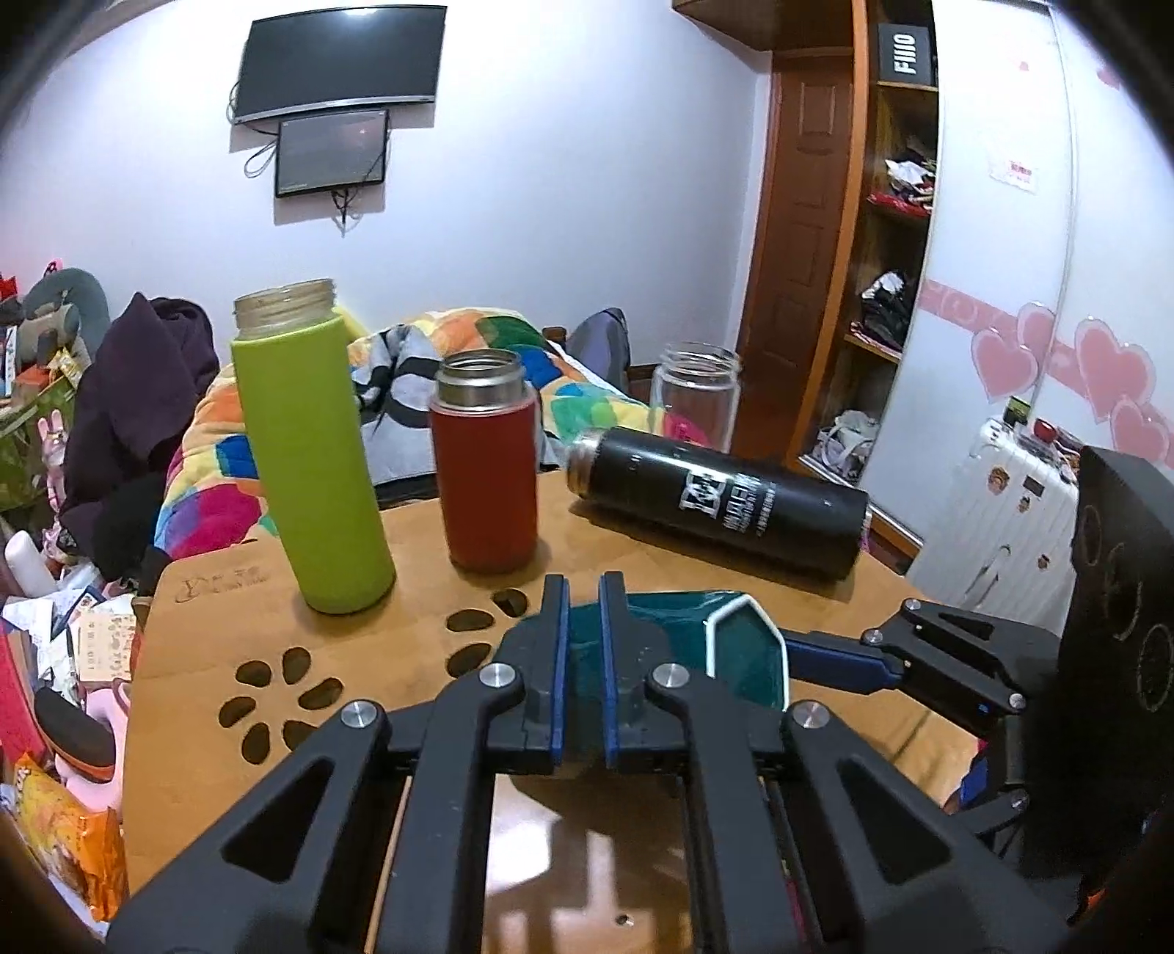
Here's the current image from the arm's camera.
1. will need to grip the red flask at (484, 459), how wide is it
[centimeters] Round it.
roughly 6 centimeters
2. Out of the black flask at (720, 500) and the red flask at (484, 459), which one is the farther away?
the black flask
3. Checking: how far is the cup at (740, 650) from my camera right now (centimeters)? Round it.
roughly 12 centimeters
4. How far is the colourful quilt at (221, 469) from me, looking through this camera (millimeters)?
roughly 482 millimeters
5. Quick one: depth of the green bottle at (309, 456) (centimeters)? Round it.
roughly 19 centimeters
